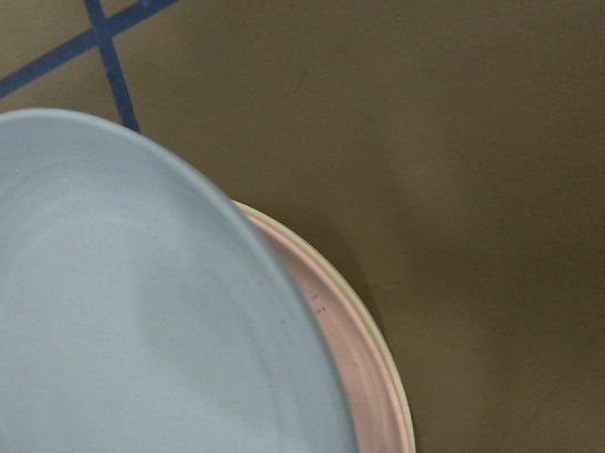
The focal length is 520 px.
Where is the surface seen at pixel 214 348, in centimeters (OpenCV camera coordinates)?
(-2.9, 4.0, 17.2)

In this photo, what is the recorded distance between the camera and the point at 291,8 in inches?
9.09

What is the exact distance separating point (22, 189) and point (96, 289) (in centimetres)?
4.4

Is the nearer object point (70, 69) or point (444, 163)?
point (444, 163)

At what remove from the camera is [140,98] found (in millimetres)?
268

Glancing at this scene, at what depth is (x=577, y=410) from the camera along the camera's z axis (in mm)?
208

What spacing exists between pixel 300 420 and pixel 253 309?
0.037 metres

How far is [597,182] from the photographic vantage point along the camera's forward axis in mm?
194

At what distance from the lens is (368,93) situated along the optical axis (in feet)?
0.731

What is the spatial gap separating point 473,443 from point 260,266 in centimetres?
13.8

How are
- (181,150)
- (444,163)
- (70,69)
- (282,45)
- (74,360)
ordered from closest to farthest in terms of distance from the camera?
(74,360)
(444,163)
(282,45)
(181,150)
(70,69)

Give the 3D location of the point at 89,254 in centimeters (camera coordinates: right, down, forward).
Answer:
(-7.5, 1.0, 18.3)

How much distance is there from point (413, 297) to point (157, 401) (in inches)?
4.44

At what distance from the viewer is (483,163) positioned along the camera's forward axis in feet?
0.685

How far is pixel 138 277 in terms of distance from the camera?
177 millimetres

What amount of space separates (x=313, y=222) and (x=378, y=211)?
0.032 m

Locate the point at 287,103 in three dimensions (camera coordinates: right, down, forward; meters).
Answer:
(-0.007, -0.057, 0.238)

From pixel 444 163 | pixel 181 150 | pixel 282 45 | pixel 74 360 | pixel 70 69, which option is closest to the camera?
pixel 74 360

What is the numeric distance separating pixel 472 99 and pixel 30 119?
16.3 cm

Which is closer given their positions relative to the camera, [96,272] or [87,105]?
[96,272]

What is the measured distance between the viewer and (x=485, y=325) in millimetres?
217

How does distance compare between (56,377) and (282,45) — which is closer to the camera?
(56,377)

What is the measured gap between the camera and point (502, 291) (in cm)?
21.2
